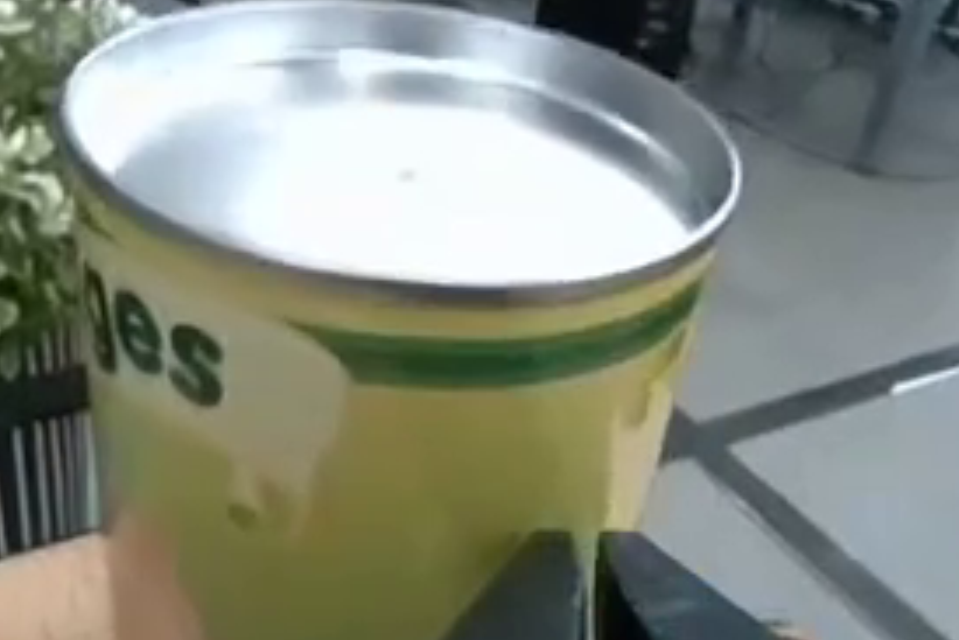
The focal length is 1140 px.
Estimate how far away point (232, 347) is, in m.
0.103
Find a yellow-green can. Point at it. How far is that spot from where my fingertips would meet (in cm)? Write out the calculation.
Where the fingertips would meet: at (613, 593), depth ~ 10.9 cm
Yellow-green can: at (386, 375), depth ~ 10.2 cm
Forward = object depth - fingertip depth = 10.2 - 10.9 = -0.7 cm
Right of the fingertips ~ -2.1 cm
Down from the fingertips ~ -2.1 cm
Total distance = sqrt(forward**2 + right**2 + down**2) = sqrt((-0.7)**2 + (-2.1)**2 + (-2.1)**2) = 3.1 cm
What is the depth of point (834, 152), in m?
3.068
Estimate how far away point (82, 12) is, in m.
0.278
